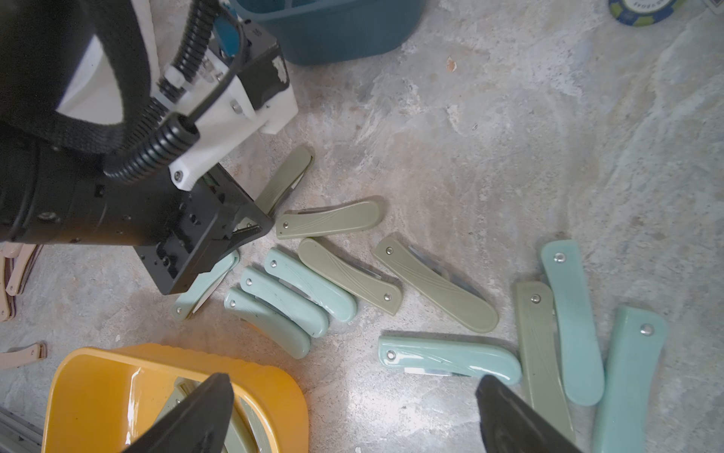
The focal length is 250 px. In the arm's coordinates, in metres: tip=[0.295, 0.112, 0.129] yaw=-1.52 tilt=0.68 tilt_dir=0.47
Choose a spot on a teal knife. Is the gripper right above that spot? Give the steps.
Teal knife: at (438, 357)
Where the gripper would land: (398, 327)
Offset right in the picture: about 0.030 m
Offset up in the picture: about -0.017 m
Picture right, in the arm's axes = (cos(yaw), sin(yaw)) = (cos(-1.52), sin(-1.52)) = (0.051, -0.999)
Picture up, in the arm's axes = (-sin(yaw), cos(yaw)) = (0.999, 0.051)
Move = offset right * picture right + offset up * picture up = 0.030 * (0.051, -0.999) + (-0.017) * (0.999, 0.051) = (-0.015, -0.031) m
New position = tip + move = (0.295, 0.112) + (-0.015, -0.031) = (0.280, 0.081) m
Distance to move = sqrt((-0.015)^2 + (-0.031)^2) = 0.034 m
Lined up (within 0.02 m)? 0.034 >= 0.02, so no
